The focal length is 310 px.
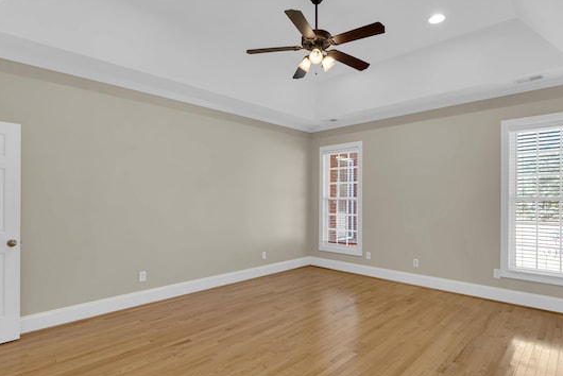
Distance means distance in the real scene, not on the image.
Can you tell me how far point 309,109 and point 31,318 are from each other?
4.90m

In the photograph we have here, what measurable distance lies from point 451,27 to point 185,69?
3359mm

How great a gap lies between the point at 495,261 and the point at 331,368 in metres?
3.15

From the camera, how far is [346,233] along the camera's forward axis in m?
6.17

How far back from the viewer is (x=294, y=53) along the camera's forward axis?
4646 mm

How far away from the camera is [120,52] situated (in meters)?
3.61

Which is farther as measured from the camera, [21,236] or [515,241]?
[515,241]

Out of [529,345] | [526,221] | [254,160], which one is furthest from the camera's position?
[254,160]

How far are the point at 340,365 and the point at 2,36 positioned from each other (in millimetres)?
4258

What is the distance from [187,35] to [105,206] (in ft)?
7.74

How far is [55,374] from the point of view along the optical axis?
2468 millimetres

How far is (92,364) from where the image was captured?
262cm

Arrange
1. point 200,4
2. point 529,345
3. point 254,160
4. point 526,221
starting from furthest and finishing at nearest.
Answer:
1. point 254,160
2. point 526,221
3. point 200,4
4. point 529,345

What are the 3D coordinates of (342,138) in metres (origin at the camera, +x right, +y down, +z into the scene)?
(1.20, -0.97, 6.19)

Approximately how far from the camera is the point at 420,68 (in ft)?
15.0

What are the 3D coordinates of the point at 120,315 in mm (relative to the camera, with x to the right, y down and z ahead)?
(-1916, 1527, 3721)

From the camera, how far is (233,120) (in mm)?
5290

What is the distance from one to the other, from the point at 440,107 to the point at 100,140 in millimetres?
4845

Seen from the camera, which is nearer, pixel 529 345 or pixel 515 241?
pixel 529 345

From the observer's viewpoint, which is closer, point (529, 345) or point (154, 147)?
point (529, 345)

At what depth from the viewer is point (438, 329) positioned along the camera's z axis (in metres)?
3.32

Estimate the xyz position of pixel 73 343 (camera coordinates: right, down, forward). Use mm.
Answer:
(-1995, 1498, 3000)

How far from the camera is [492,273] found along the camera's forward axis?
4.32 metres
